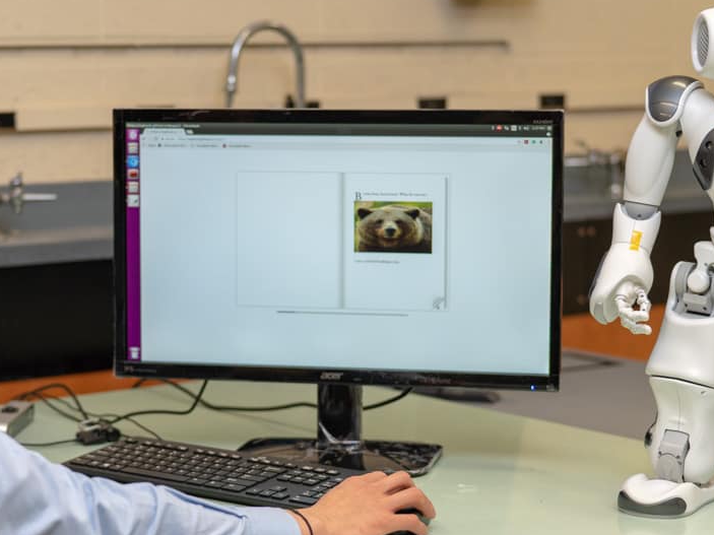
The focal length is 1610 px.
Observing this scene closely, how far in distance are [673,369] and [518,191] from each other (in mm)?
277

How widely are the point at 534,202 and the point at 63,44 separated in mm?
1600

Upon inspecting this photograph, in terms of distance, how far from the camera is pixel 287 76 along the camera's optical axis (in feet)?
11.5

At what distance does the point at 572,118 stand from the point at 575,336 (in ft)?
1.98

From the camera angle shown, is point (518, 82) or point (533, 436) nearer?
point (533, 436)

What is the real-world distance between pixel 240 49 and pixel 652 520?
1903 millimetres

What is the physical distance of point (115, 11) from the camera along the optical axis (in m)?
3.21

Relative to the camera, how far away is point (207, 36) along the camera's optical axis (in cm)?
334

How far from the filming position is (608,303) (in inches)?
66.3

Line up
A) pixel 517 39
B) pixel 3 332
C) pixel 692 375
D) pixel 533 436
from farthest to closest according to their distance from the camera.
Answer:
pixel 517 39 → pixel 3 332 → pixel 533 436 → pixel 692 375

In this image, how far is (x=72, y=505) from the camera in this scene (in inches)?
52.5

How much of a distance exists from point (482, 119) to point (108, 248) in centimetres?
122

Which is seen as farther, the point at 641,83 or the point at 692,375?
the point at 641,83

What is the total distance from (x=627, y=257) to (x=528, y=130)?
20cm

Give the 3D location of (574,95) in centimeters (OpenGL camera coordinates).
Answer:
(53, 42, -396)

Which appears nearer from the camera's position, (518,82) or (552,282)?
(552,282)

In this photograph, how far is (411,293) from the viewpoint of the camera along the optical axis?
1837 millimetres

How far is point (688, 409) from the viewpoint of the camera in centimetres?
167

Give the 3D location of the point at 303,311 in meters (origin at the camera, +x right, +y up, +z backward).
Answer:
(-0.06, -0.05, -1.87)

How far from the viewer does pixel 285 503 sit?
1631mm

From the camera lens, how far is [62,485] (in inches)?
52.8

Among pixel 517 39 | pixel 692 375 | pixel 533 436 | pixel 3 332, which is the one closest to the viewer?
pixel 692 375

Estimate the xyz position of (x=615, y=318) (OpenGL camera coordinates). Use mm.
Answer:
(270, -53, -1691)
